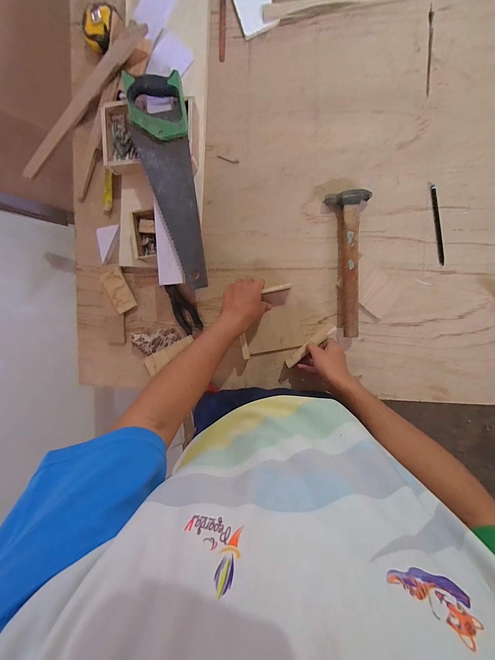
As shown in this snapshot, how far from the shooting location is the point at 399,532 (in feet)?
0.745

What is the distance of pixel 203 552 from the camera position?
7.49 inches

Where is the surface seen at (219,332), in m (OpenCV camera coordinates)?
(-0.049, 0.004, 0.477)

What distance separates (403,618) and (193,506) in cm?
15.7

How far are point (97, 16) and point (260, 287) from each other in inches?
27.82

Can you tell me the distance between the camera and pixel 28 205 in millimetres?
1023

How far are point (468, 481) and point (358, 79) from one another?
2.505ft

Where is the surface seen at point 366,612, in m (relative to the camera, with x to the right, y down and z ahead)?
(0.073, 0.174, 0.170)

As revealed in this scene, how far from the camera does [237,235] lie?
633 mm

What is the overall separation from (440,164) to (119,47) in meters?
0.741

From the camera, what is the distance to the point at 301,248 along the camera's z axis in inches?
24.45

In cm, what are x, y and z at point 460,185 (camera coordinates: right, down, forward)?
(43.7, -29.6, 56.7)

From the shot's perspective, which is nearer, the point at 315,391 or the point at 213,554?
the point at 213,554

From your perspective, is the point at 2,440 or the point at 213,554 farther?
the point at 2,440

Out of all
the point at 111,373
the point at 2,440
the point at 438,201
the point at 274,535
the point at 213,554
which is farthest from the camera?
the point at 2,440

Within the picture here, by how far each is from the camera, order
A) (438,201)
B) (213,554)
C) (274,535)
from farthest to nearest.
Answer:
1. (438,201)
2. (274,535)
3. (213,554)

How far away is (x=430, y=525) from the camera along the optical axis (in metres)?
0.242

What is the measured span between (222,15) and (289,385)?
0.846 meters

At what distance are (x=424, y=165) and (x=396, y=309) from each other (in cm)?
30.6

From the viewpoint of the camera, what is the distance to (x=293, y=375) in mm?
641

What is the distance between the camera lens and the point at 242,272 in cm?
63.8

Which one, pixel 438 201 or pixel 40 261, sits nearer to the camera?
pixel 438 201

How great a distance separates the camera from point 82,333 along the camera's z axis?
0.693 meters
